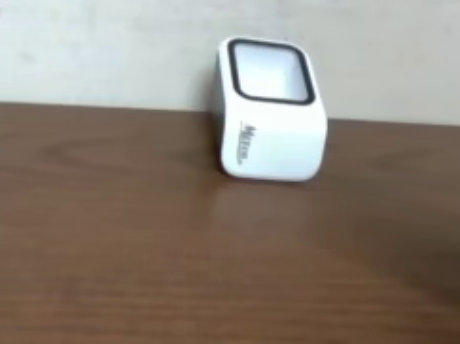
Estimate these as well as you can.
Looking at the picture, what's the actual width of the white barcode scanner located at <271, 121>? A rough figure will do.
9 cm
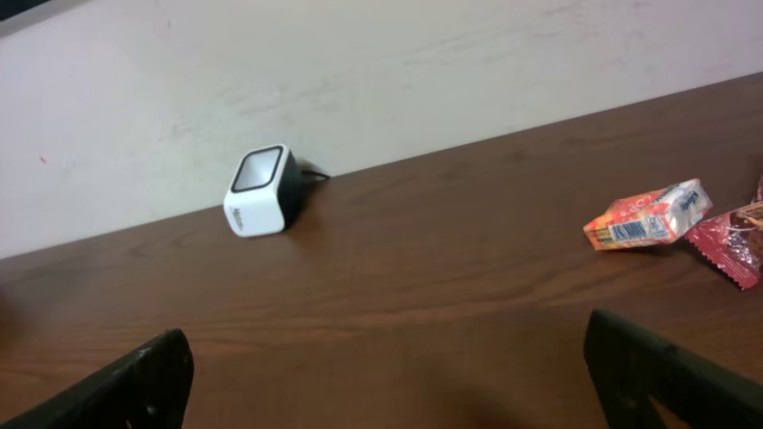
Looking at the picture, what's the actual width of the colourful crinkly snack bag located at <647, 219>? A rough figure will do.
4 cm
